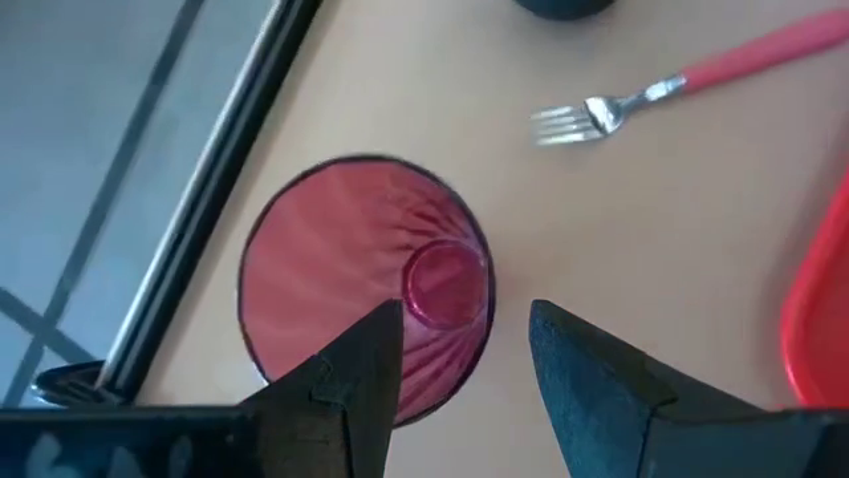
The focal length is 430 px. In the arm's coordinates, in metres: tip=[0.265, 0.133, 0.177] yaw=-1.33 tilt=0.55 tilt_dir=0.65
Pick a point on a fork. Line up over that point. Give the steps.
Fork: at (581, 124)
Going straight down, the gripper lands at: (513, 312)
Error right in the image ≈ 0.053 m
Error up in the image ≈ 0.129 m
Image right, in the arm's axes = (cos(yaw), sin(yaw)) = (cos(-1.33), sin(-1.33)) = (0.238, -0.971)
Image up, in the arm's axes = (-sin(yaw), cos(yaw)) = (0.971, 0.238)
Move = error right × image right + error up × image up = 0.053 × (0.238, -0.971) + 0.129 × (0.971, 0.238) = (0.138, -0.021) m
Target = tip + move = (0.265, 0.133) + (0.138, -0.021) = (0.403, 0.112) m
Length of the move = √(0.138² + (-0.021)²) = 0.140 m
Lined up before moving (within 0.02 m)? 0.140 ≥ 0.02, so no
